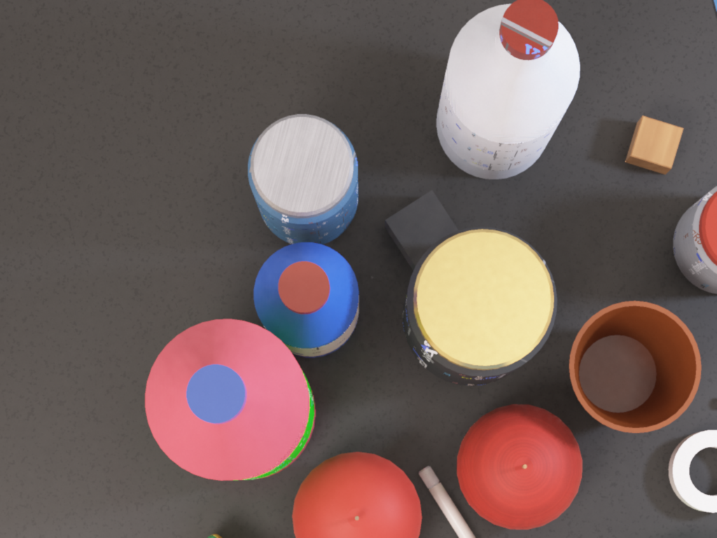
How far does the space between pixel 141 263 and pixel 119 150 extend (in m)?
0.076

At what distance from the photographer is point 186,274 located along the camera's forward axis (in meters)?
1.377

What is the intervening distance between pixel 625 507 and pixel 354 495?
0.630 ft

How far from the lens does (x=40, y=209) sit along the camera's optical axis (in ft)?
4.532

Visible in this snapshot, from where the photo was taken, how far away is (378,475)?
1.299 m

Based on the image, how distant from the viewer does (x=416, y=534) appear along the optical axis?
1310 millimetres

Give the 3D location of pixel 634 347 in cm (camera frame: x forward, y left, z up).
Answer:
(136.8, -18.1, -5.2)

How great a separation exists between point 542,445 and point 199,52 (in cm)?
35.0

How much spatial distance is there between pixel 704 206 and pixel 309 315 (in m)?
0.258

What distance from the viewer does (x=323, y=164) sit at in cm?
123.3

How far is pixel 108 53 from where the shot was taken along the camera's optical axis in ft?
4.566

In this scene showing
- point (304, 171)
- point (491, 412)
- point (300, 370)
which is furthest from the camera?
point (491, 412)

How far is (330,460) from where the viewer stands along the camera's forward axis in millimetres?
1315

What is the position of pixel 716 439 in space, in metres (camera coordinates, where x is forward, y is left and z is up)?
(1.347, -0.231, -0.110)

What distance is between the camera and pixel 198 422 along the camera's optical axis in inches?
42.73

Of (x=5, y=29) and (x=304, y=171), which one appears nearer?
(x=304, y=171)

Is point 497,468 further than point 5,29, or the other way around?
point 5,29
